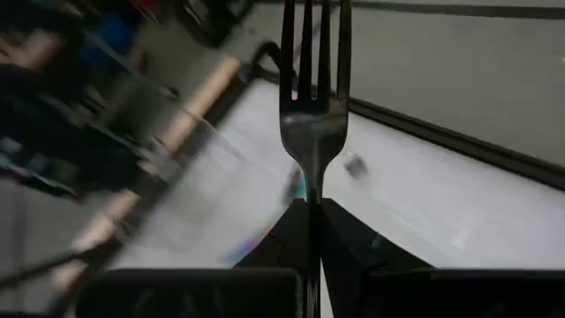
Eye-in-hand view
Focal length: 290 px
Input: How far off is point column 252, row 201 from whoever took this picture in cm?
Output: 52.1cm.
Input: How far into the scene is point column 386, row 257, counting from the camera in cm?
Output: 6.2cm.
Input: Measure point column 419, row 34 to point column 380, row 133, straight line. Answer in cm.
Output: 146.9cm.
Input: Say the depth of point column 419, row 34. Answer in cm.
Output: 160.0cm.
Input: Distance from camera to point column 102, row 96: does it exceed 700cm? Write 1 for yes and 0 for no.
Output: 0
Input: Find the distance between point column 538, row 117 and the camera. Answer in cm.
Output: 110.3cm.
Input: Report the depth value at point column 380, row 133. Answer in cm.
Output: 45.0cm.
